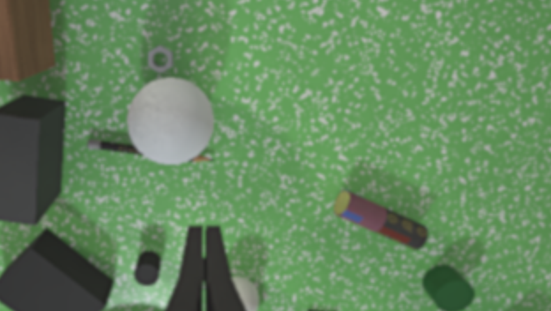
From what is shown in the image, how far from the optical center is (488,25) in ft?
0.99

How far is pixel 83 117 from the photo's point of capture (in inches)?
10.79

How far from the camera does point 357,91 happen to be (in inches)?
11.95

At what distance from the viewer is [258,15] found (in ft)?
0.89

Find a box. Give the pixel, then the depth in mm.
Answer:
[25, 158], 227 mm

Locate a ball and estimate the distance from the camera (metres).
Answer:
(170, 121), 0.231 metres

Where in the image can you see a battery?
[380, 219]

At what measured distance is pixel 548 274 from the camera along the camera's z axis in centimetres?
39.1

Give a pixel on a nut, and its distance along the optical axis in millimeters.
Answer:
(152, 62), 262 millimeters

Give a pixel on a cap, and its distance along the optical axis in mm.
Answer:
[147, 269], 305 mm

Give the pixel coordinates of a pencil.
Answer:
(126,149)

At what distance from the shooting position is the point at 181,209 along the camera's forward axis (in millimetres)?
313
